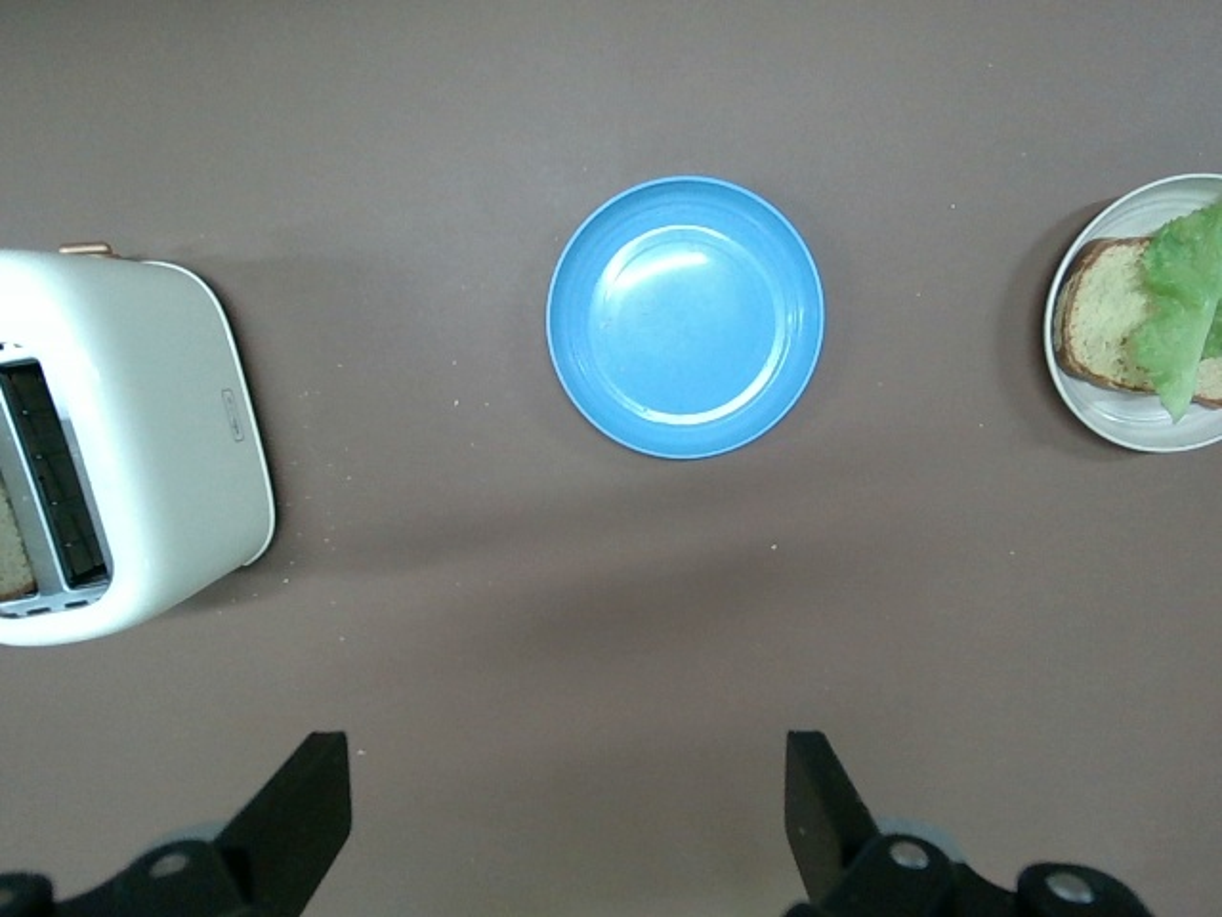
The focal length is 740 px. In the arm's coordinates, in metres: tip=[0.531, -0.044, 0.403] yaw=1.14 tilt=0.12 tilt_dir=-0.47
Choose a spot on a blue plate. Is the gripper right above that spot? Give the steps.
Blue plate: at (684, 304)
Spot straight below the gripper: (606, 434)
Error right in the picture ≈ 0.059 m
Error up in the picture ≈ 0.096 m
Picture right, in the arm's axes = (cos(yaw), sin(yaw)) = (cos(1.14), sin(1.14)) = (0.418, 0.909)
Picture up, in the arm's axes = (-sin(yaw), cos(yaw)) = (-0.909, 0.418)
Move = error right · picture right + error up · picture up = 0.059 · (0.418, 0.909) + 0.096 · (-0.909, 0.418) = (-0.063, 0.094) m
Goal = tip + move = (0.531, -0.044) + (-0.063, 0.094) = (0.468, 0.050) m
Length of the move = √((-0.063)² + 0.094²) = 0.113 m
Lined up (within 0.02 m)? 0.113 ≥ 0.02, so no
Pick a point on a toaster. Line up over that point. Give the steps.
Toaster: at (138, 501)
Spot straight below the gripper: (606, 434)
Error right in the picture ≈ -0.261 m
Error up in the picture ≈ -0.007 m
Picture right, in the arm's axes = (cos(yaw), sin(yaw)) = (cos(1.14), sin(1.14)) = (0.418, 0.909)
Picture up, in the arm's axes = (-sin(yaw), cos(yaw)) = (-0.909, 0.418)
Move = error right · picture right + error up · picture up = -0.261 · (0.418, 0.909) + (-0.007) · (-0.909, 0.418) = (-0.103, -0.240) m
Goal = tip + move = (0.531, -0.044) + (-0.103, -0.240) = (0.428, -0.284) m
Length of the move = √((-0.103)² + (-0.240)²) = 0.261 m
Lined up already (within 0.02 m)? 0.261 ≥ 0.02, so no
